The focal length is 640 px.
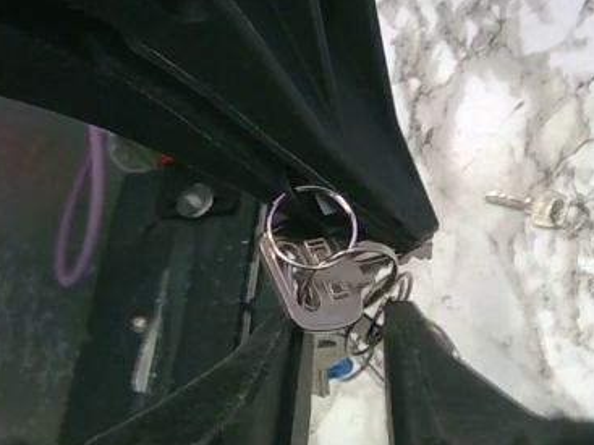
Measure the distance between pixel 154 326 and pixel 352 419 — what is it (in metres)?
0.166

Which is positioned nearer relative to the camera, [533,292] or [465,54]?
[533,292]

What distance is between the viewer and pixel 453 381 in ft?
0.296

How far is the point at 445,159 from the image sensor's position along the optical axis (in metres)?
0.440

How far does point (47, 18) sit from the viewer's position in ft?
0.346

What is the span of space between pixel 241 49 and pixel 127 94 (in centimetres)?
2.3

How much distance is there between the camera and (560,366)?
0.345 meters

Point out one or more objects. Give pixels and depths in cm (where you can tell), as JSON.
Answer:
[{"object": "loose silver key", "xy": [547, 212], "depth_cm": 39.1}, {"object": "split ring", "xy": [318, 217]}]

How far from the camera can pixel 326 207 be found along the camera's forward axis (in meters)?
0.135

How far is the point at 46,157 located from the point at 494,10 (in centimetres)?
41.0

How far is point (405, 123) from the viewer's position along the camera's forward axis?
1.537ft

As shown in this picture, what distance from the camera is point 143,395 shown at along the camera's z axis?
17.43 inches

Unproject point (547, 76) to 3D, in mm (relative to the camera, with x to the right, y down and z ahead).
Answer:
(180, -105, 439)

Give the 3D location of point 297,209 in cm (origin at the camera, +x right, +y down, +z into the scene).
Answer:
(0.0, -0.3, 13.5)

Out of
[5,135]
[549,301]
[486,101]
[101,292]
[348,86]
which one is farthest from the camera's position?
[5,135]

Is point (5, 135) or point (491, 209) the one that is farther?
point (5, 135)

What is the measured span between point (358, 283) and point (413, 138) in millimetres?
336

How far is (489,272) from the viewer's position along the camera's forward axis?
388 millimetres
